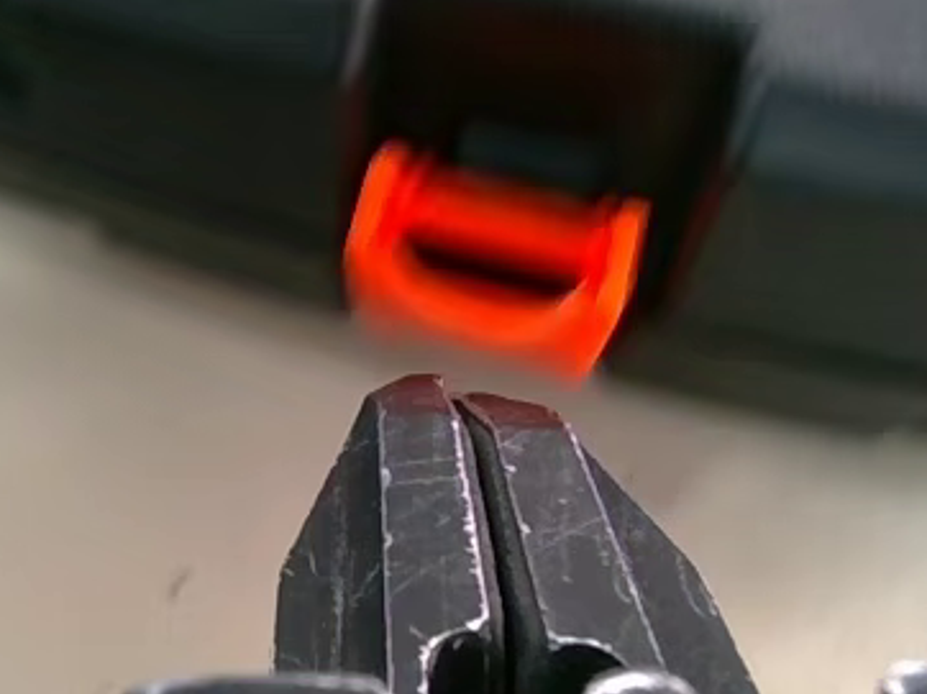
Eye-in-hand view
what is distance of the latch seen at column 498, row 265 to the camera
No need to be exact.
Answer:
around 11 centimetres
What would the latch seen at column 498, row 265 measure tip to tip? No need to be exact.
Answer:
around 3 centimetres
